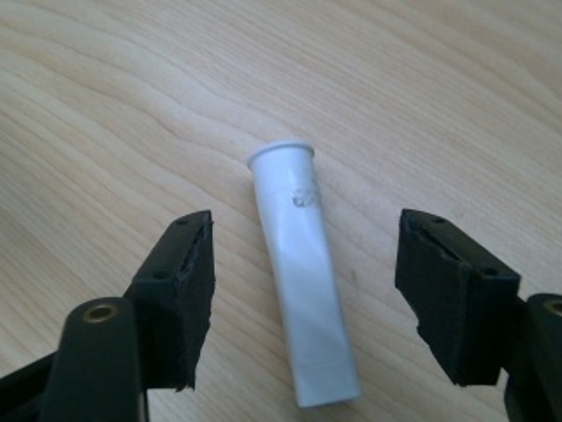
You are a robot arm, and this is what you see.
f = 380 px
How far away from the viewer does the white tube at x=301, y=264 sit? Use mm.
129 mm.

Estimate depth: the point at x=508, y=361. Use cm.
7 cm.

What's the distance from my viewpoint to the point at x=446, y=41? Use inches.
7 in.

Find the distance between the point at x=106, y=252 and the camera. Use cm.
15 cm.

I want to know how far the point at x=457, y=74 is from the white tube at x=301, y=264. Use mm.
127 mm.

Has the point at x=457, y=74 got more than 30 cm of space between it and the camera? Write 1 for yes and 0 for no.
0

